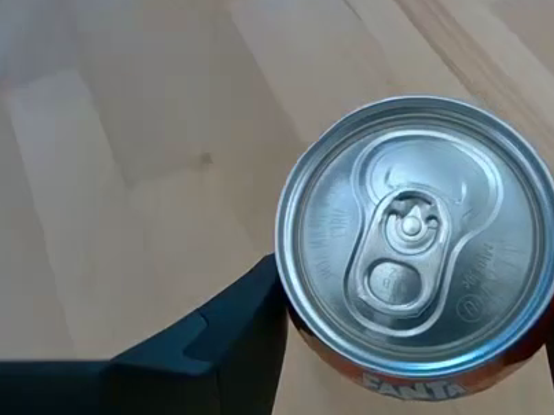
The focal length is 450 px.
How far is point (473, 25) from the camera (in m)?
0.263
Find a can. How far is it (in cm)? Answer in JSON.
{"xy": [425, 260], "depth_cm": 8.2}
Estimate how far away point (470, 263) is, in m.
0.082
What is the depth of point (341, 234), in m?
0.087
